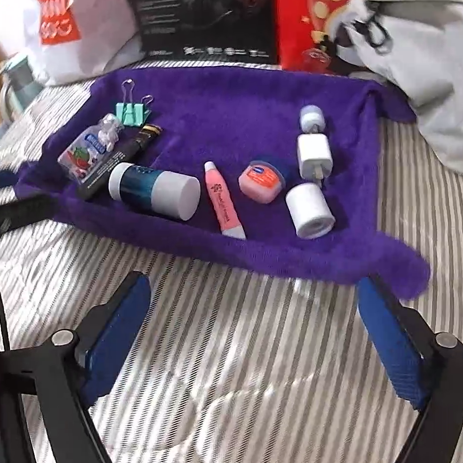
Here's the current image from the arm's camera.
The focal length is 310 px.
Would panning the wrist camera slightly left bring the white plug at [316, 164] nearer the image centre?
Answer:
no
Would someone who claims the white plug lies left of the image centre be mistaken?
Answer:
yes
